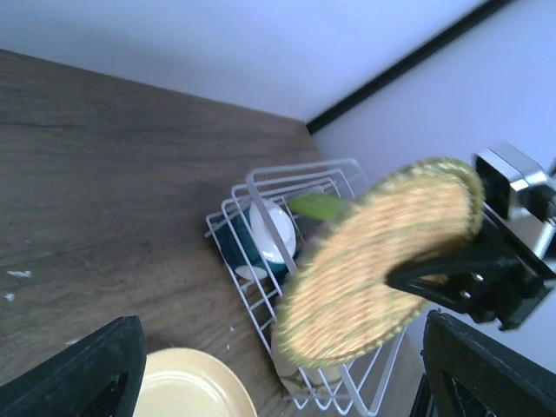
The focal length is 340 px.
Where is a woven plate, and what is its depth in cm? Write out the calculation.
Pixel: (339, 312)
Edge pixels: (295, 364), (460, 161)
Apparent size = √((460 − 295)² + (364 − 161)²) = 262 px
Physical size ≈ 17.1 cm
Distance = focal length × physical size / apparent size = 340 × 17.1 / 262 = 22.2 cm
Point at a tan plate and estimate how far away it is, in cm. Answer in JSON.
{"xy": [186, 382], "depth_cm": 33.3}
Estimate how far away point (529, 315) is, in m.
0.26
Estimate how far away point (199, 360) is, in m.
0.34
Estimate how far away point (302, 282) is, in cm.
19.4
